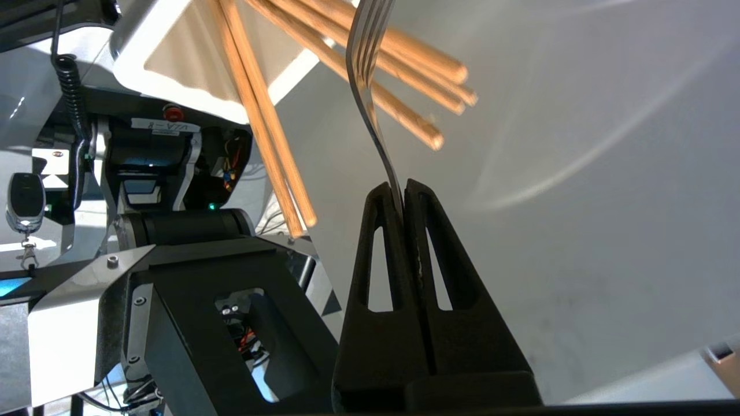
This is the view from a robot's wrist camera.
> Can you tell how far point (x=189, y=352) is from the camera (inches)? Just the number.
14.0
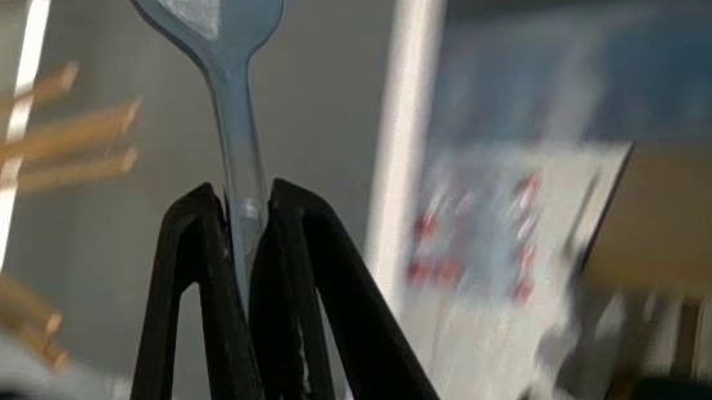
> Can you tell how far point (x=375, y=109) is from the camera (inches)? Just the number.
9.4
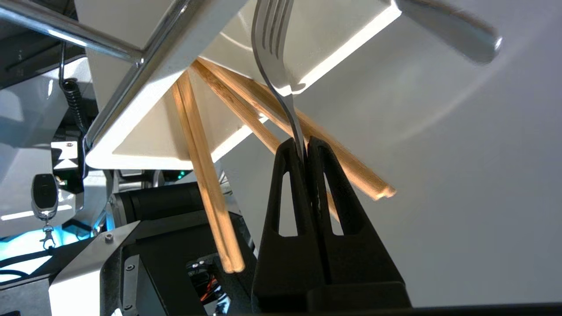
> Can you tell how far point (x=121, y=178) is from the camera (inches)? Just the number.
30.4
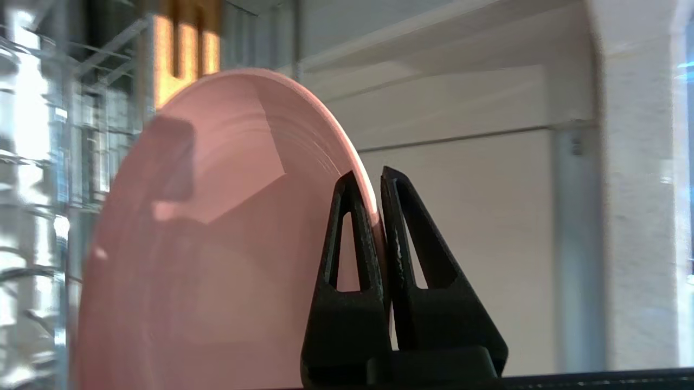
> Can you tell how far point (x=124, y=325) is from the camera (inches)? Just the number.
7.5
